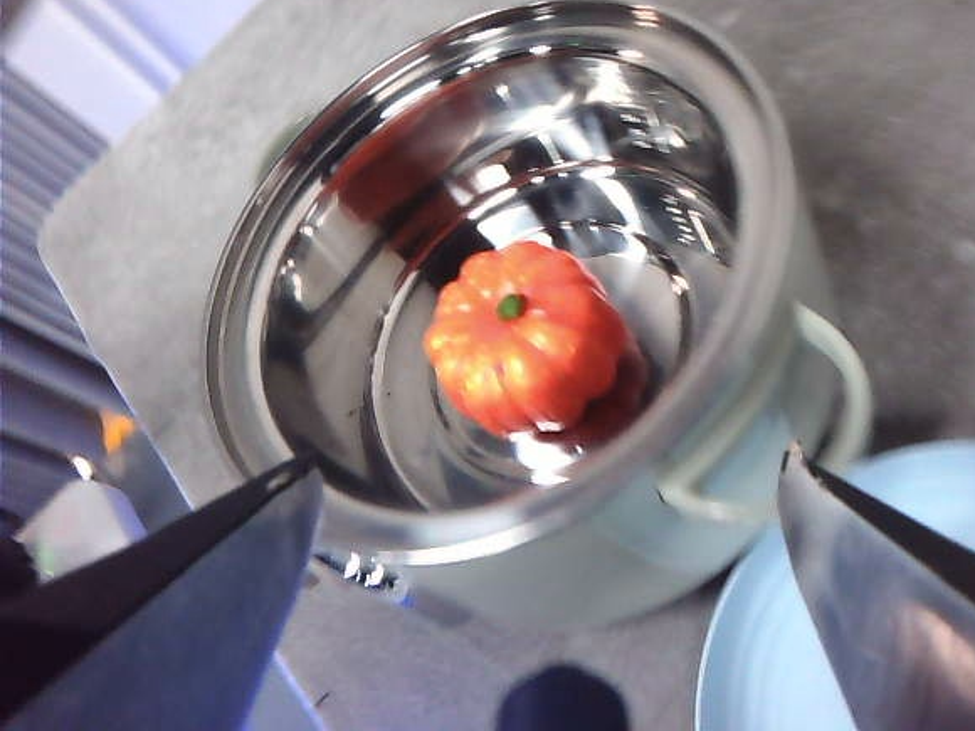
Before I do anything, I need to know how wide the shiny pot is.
About 228 millimeters.
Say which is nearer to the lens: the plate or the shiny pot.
The plate.
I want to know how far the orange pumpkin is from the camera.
About 289 millimeters.
